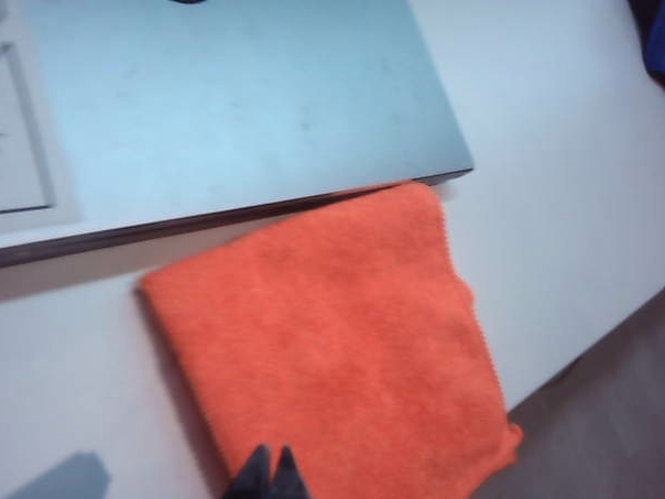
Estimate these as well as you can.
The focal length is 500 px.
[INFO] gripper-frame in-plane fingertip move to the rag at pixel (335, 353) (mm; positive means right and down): (14, 59)
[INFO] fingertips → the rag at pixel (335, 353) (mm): 123
